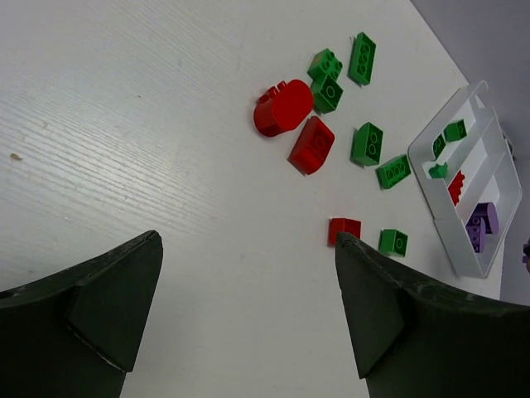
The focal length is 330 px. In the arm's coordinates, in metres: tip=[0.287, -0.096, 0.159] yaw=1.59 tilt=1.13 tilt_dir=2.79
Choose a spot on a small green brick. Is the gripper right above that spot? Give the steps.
Small green brick: pixel (394, 170)
Going straight down, the gripper lands at: (142, 238)
Error right in the picture ≈ 0.340 m
Error up in the picture ≈ 0.097 m
Picture right, in the arm's axes = (cos(yaw), sin(yaw)) = (cos(1.59), sin(1.59)) = (-0.019, 1.000)
Picture up, in the arm's axes = (-sin(yaw), cos(yaw)) = (-1.000, -0.019)
Move = error right × picture right + error up × picture up = 0.340 × (-0.019, 1.000) + 0.097 × (-1.000, -0.019) = (-0.103, 0.338) m
Target = tip + move = (0.287, -0.096) + (-0.103, 0.338) = (0.184, 0.242) m
Distance to move = √((-0.103)² + 0.338²) = 0.353 m
Lined up (within 0.02 m)? 0.353 ≥ 0.02, so no
